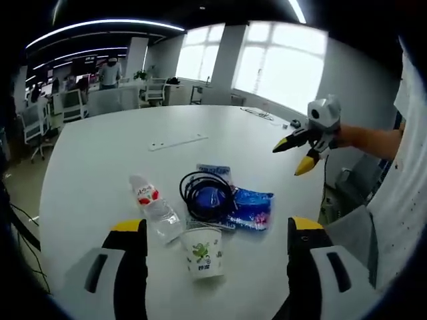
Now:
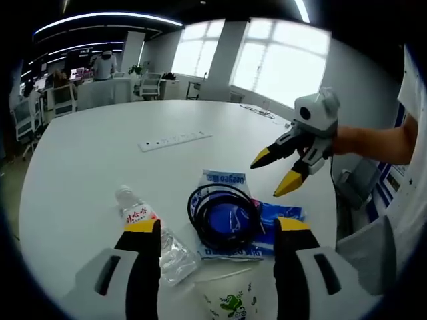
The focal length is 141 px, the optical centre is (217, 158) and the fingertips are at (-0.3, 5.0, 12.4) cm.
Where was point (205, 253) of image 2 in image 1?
[191, 220]
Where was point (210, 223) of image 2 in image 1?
[196, 200]
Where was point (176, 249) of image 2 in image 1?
[171, 217]
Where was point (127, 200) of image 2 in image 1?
[138, 181]
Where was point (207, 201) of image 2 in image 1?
[195, 184]
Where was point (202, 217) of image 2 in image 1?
[191, 196]
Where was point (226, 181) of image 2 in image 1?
[214, 172]
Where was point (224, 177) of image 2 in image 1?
[212, 169]
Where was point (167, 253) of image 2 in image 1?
[164, 216]
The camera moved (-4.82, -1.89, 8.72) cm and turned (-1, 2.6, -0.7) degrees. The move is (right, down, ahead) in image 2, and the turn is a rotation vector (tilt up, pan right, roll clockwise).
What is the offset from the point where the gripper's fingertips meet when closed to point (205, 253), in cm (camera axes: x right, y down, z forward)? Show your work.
Match in image 1: (191, 220)
Lens distortion: too large to triangulate
Depth ≈ 17.1 cm
Right of the camera ≈ -1.7 cm
Down from the camera ≈ 13.7 cm
Offset = (right, down, depth) − fingertips = (-1.7, 13.7, 17.1) − (-0.3, 5.0, 12.4) = (-1.4, 8.7, 4.7) cm
Would closing now pinch that exact spot? no
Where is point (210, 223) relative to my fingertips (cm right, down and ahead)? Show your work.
Match in image 1: (196, 200)
Lens distortion: too large to triangulate
Depth ≈ 21.5 cm
Right of the camera ≈ -1.2 cm
Down from the camera ≈ 10.7 cm
Offset = (right, down, depth) − fingertips = (-1.2, 10.7, 21.5) − (-0.3, 5.0, 12.4) = (-0.9, 5.7, 9.1) cm
Would closing now pinch that exact spot? no
